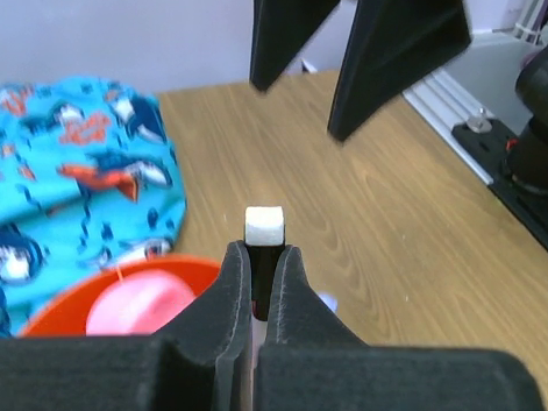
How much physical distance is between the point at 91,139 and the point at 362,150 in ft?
0.89

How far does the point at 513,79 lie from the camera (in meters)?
0.62

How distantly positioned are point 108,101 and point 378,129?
29.1 centimetres

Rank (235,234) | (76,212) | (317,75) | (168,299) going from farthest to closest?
(317,75) > (235,234) > (76,212) > (168,299)

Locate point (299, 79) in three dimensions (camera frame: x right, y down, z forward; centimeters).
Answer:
(3.3, -16.0, 57.7)

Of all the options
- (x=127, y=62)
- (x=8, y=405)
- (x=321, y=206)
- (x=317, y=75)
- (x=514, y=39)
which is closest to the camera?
(x=8, y=405)

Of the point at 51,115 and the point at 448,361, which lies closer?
the point at 448,361

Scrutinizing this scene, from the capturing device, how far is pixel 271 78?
0.27m

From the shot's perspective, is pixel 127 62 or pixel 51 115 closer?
pixel 51 115

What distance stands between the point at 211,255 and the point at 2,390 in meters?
0.35

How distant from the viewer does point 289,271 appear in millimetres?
116

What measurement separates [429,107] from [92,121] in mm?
388

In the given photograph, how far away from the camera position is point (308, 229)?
409mm

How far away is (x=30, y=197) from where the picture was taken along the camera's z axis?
0.34 m

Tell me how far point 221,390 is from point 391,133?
1.623 feet

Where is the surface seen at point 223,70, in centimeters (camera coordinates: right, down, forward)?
(-6.6, -18.1, 60.8)

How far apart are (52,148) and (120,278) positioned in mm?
194

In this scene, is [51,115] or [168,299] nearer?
[168,299]

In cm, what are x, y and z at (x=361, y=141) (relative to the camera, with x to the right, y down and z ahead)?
(9.7, -7.1, 50.2)

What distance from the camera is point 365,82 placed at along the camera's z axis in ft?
0.68

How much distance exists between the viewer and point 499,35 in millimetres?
716

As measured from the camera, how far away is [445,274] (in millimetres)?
386

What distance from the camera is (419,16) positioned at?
0.20 meters
